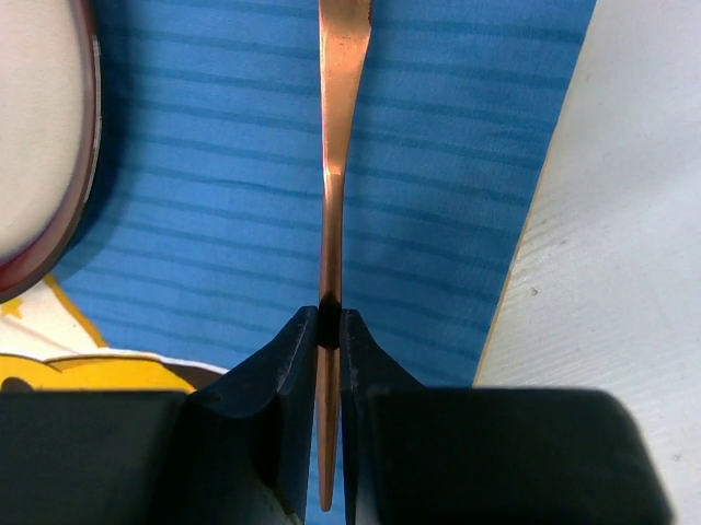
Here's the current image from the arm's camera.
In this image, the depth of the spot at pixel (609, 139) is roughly thirteen centimetres.
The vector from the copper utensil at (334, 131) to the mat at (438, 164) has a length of four centimetres.
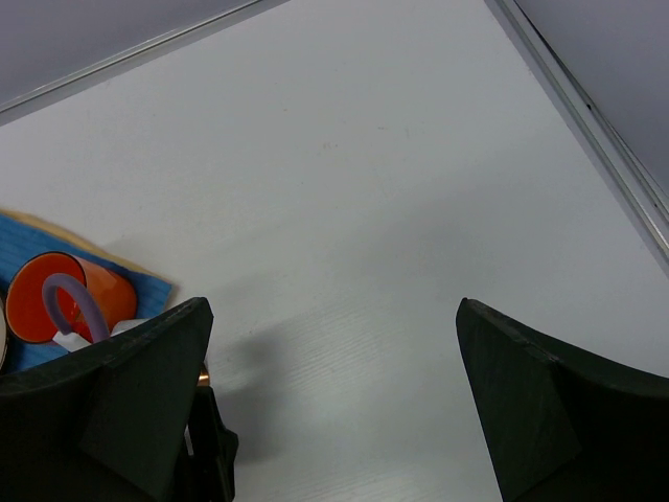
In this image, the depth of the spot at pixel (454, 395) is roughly thirty-seven centimetres.
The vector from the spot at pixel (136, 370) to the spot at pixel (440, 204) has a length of thirty-seven centimetres.
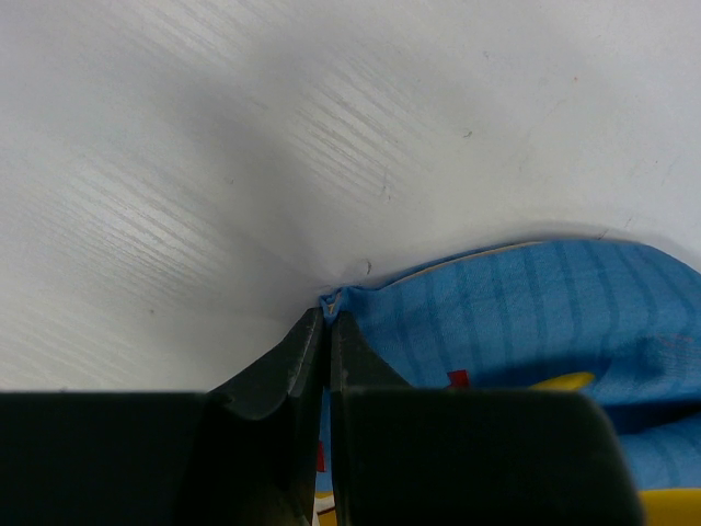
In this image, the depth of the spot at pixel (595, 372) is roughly sixteen centimetres.
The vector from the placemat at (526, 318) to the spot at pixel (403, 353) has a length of five centimetres.
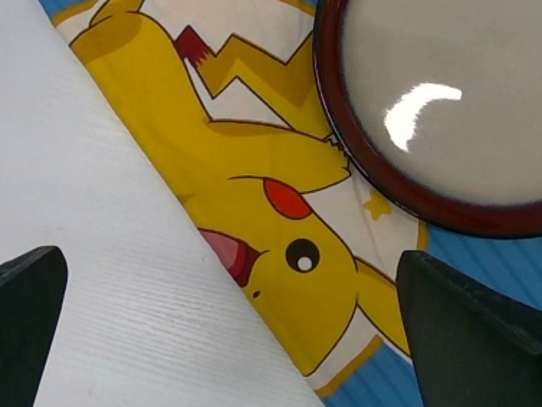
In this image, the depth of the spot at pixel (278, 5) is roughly thirty-one centimetres.
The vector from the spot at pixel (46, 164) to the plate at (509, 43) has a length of twenty-seven centimetres.
